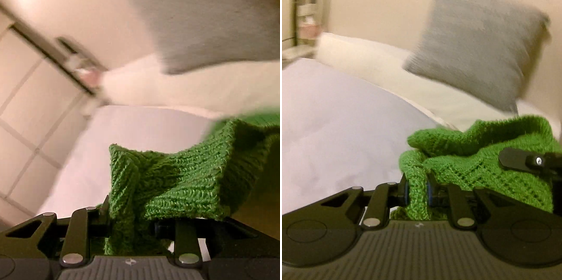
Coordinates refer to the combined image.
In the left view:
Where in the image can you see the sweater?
(180, 178)

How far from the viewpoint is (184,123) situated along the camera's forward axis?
1.704 ft

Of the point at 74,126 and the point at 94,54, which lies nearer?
the point at 94,54

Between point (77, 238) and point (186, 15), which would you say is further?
point (186, 15)

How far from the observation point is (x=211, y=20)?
30.0cm

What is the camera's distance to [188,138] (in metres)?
0.478

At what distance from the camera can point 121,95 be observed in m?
0.991

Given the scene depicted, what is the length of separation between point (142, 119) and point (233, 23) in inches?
19.18

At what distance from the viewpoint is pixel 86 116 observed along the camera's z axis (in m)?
2.160

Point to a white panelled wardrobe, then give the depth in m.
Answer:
(2, 105), 1.763 m

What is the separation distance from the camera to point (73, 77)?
6.709ft

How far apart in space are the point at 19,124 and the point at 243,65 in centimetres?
217.7

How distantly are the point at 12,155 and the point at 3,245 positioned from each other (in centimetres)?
232.0

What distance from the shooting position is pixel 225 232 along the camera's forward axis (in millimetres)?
69

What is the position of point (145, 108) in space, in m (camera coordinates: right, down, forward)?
(0.022, -0.122, 0.753)

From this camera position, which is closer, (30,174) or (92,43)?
(92,43)

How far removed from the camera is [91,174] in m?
0.749

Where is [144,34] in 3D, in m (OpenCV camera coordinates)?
(0.019, -0.406, 0.676)

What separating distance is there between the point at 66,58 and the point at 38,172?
1337 millimetres
